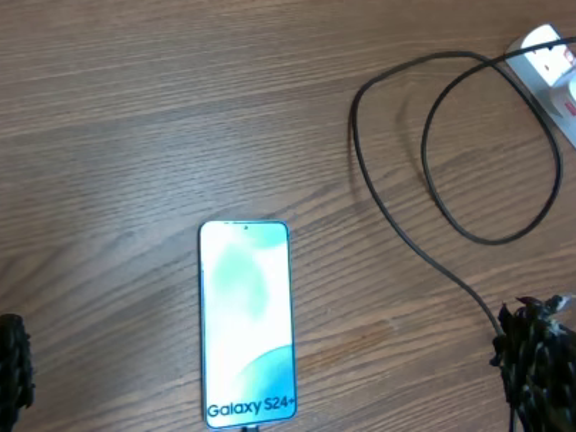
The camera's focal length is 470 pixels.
[request] In the direction the fingers point, how far is the phone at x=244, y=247 ahead of the jaws?
[reply] 24.5 cm
[request] Tell me the sideways offset of the phone relative to the end effector.
[reply] Left 0.7 cm
